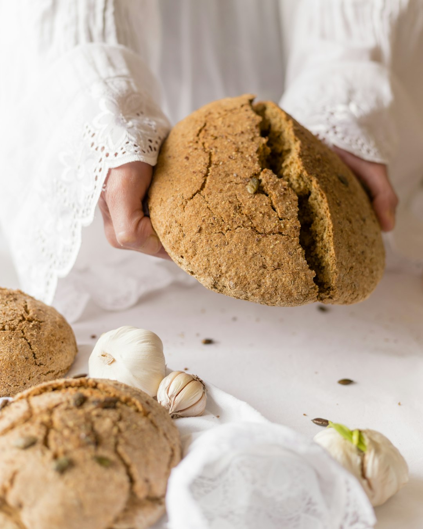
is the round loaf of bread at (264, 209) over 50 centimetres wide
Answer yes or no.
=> no
